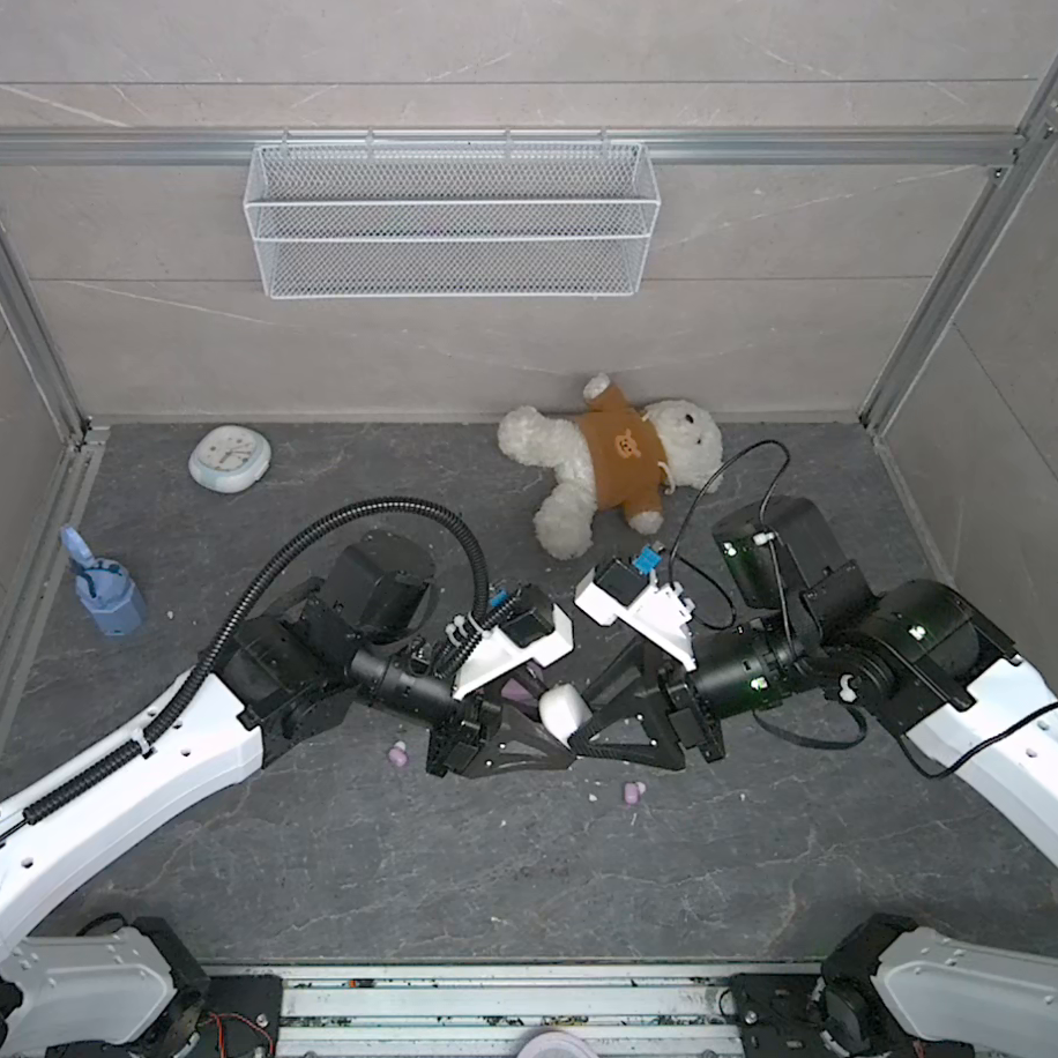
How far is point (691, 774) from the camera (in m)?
0.900
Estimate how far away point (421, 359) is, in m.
1.187
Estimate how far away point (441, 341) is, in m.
1.172
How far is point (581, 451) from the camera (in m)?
1.085
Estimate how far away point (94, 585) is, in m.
0.932
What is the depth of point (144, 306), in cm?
110.2
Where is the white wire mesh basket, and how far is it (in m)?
(319, 218), 0.915 m
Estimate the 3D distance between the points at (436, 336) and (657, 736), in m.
0.722
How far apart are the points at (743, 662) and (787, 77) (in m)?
0.672
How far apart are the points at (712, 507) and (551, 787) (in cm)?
45.7
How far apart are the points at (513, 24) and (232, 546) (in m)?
0.688
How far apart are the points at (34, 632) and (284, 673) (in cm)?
64.9
